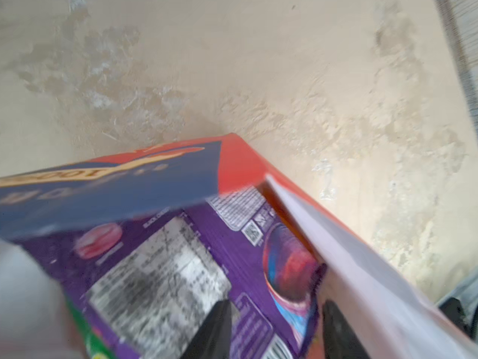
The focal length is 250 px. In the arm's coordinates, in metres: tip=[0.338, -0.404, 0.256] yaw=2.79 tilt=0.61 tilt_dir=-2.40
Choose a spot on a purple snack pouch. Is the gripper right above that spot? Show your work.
Purple snack pouch: at (182, 265)
Going straight down, the gripper lands at: (246, 275)
Offset right in the picture ≈ -0.033 m
Offset up in the picture ≈ 0.009 m
Picture right, in the arm's axes = (cos(yaw), sin(yaw)) = (cos(2.79), sin(2.79)) = (-0.939, 0.344)
Picture up, in the arm's axes = (-sin(yaw), cos(yaw)) = (-0.344, -0.939)
Move = offset right · picture right + offset up · picture up = -0.033 · (-0.939, 0.344) + 0.009 · (-0.344, -0.939) = (0.028, -0.020) m
Target = tip + move = (0.338, -0.404) + (0.028, -0.020) = (0.366, -0.424) m
Distance to move = √(0.028² + (-0.020)²) = 0.034 m
Lined up (within 0.02 m)? 0.034 ≥ 0.02, so no
